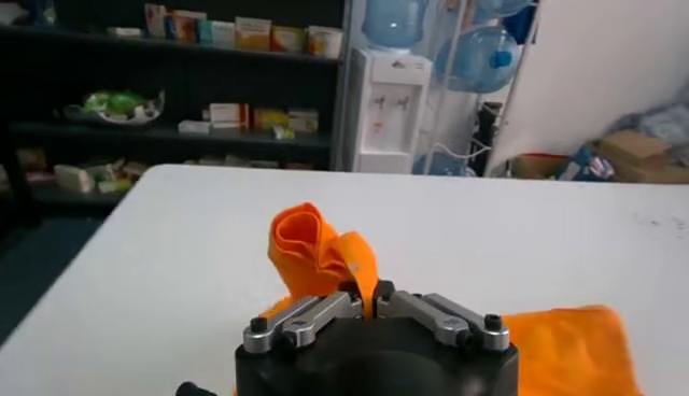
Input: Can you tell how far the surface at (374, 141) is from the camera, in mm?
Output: 1611
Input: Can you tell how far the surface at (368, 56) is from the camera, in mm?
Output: 1399
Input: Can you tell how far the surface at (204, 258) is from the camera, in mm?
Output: 415
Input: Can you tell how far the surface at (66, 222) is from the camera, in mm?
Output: 1670
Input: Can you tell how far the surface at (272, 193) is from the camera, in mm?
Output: 560
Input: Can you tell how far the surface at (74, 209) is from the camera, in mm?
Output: 1764
